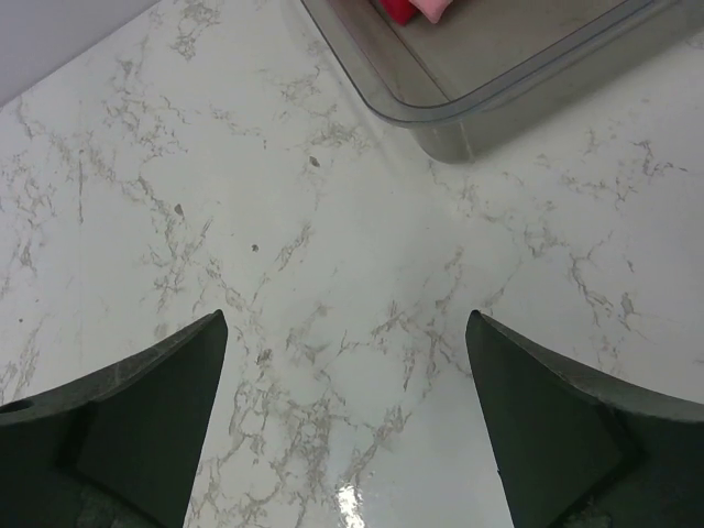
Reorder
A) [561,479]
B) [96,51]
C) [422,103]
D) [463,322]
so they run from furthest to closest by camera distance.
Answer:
[96,51]
[422,103]
[463,322]
[561,479]

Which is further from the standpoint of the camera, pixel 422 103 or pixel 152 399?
pixel 422 103

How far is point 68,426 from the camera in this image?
68 millimetres

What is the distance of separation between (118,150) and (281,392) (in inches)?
12.49

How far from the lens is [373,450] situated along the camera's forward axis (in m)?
0.240

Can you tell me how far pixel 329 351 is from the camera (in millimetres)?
271

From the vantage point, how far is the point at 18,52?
51.7cm

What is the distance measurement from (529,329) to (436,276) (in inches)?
2.40

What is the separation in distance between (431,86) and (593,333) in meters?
0.204

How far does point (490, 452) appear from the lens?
0.219 m

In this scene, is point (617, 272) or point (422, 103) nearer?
point (617, 272)

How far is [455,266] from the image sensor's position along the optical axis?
261mm

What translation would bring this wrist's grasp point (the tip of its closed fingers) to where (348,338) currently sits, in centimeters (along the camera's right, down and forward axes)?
(0.1, 2.5, 12.1)

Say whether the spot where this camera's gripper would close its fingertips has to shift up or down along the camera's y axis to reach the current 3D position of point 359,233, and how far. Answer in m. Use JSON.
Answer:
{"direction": "up", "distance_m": 0.042}

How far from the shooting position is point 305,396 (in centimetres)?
26.6

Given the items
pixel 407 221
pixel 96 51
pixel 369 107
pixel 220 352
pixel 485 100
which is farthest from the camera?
pixel 96 51

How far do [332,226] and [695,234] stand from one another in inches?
8.24

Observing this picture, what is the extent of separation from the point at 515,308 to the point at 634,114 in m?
0.139

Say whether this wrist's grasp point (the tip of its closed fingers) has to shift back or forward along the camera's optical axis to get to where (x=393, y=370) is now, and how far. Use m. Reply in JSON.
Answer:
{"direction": "forward", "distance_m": 0.103}

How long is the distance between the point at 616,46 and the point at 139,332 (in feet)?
1.291

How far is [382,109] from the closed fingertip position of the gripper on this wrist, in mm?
117

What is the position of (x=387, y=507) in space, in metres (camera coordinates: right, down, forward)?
(0.020, 0.129, 0.227)

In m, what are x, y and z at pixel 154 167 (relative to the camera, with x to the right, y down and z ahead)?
(-0.183, -0.091, 0.400)

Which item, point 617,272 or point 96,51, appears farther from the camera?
point 96,51

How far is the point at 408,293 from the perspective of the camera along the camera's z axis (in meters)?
0.266

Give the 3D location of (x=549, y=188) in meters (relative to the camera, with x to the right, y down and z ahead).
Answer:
(0.120, -0.046, 0.258)

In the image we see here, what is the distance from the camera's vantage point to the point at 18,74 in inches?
21.15
